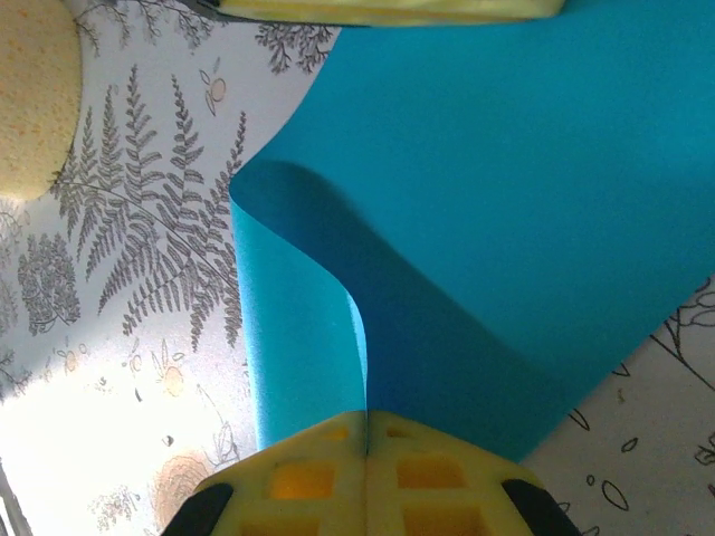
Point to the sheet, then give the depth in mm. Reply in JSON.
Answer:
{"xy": [503, 201], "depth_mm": 85}

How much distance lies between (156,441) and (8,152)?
140mm

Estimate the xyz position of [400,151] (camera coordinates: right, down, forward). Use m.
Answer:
(0.009, -0.026, 0.097)

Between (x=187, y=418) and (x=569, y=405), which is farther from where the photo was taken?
(x=187, y=418)

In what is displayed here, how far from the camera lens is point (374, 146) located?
0.10 meters

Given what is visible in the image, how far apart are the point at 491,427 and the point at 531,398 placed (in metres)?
0.01

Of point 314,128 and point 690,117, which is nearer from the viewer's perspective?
point 690,117

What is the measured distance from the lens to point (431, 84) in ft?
0.31

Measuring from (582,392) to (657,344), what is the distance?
1.5 cm

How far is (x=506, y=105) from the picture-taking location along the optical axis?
85mm

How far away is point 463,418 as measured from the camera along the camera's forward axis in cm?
8.9

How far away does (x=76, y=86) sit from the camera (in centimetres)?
19.4

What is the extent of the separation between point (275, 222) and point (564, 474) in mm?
86

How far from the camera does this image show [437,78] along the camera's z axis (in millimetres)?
92

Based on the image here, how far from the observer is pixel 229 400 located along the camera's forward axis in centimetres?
13.6

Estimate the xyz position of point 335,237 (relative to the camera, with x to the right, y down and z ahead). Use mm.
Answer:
(-6, -7, 106)

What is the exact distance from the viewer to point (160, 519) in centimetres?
15.6
